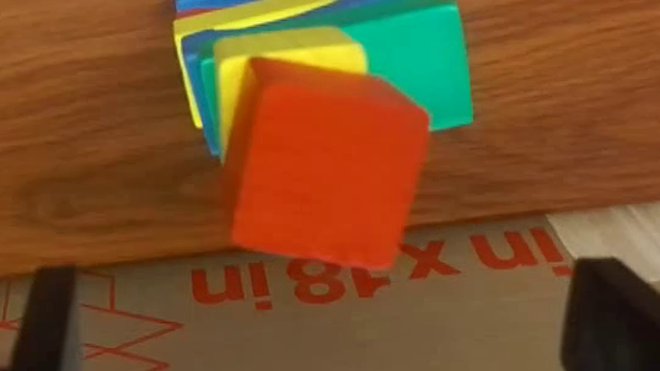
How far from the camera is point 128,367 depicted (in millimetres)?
337

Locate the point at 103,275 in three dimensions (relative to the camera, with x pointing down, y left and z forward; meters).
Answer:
(0.040, 0.099, 0.386)

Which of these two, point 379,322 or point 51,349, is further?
point 379,322

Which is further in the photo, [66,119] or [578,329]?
[66,119]

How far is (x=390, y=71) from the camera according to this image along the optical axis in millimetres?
217

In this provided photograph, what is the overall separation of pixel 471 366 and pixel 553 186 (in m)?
0.101

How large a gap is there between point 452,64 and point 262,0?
9.1cm

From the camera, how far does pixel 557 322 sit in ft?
1.163

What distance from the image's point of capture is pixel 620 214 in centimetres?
40.6

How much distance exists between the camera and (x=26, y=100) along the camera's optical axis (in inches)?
13.76

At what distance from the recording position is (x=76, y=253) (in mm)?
377

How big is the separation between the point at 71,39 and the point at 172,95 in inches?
1.79

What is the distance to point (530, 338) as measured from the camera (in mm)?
346

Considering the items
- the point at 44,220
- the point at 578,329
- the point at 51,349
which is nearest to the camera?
the point at 51,349

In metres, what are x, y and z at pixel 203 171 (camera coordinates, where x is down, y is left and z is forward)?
(-0.006, 0.053, 0.373)

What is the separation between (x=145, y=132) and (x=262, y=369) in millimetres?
107

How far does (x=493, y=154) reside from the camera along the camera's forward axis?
389 mm
